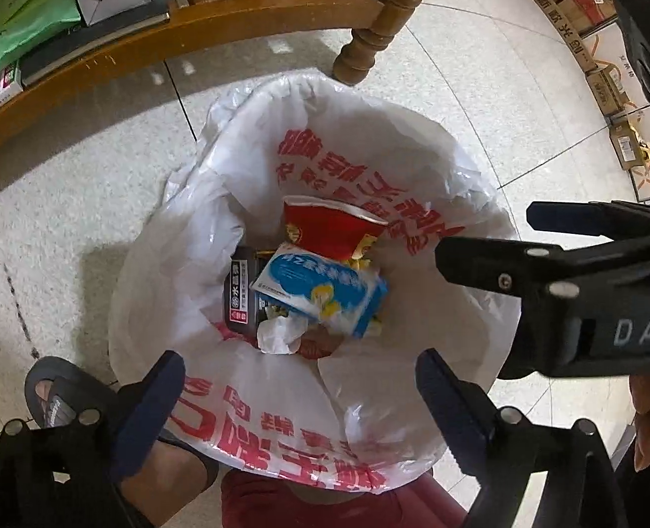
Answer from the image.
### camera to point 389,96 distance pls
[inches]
17.9 inches

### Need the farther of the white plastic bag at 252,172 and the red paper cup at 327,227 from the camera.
The red paper cup

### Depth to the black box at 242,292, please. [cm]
31.5 centimeters

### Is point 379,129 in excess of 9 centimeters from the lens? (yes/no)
Yes

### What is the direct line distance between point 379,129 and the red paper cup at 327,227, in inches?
5.6 inches

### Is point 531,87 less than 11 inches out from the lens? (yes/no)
No

